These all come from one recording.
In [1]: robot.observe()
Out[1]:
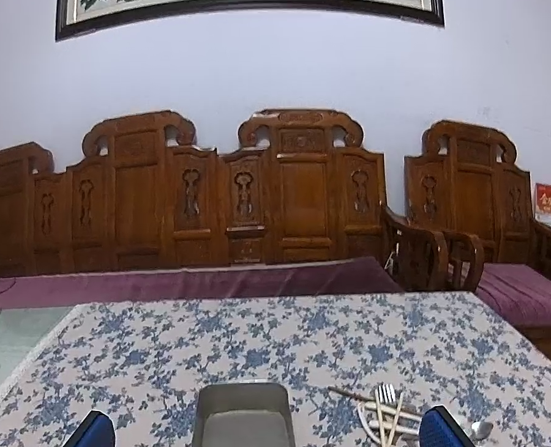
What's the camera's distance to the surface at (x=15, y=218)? 1.53 metres
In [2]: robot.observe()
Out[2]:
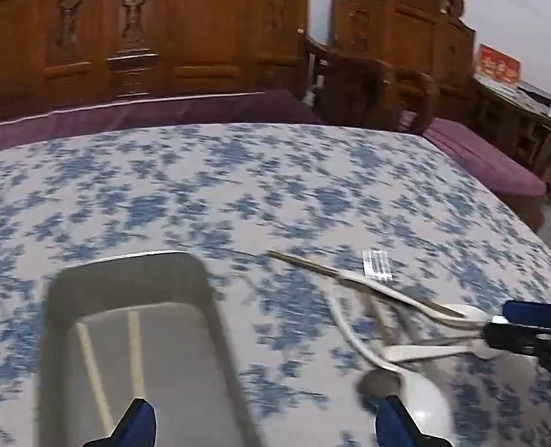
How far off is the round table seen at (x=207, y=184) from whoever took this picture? 0.48 metres
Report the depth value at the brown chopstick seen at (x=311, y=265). 0.37 metres
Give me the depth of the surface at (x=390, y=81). 0.81 metres
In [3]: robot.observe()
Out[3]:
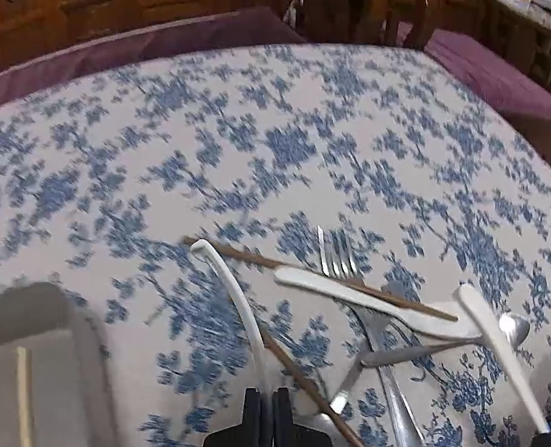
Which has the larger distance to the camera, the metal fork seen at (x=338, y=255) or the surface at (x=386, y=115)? The surface at (x=386, y=115)
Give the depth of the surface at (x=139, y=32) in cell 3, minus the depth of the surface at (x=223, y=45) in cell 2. -0.25 metres
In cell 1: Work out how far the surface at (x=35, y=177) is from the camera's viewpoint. 1.54 metres
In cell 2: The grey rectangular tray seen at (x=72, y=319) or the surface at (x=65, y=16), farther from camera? The surface at (x=65, y=16)
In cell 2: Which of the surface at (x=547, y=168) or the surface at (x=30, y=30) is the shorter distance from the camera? The surface at (x=30, y=30)
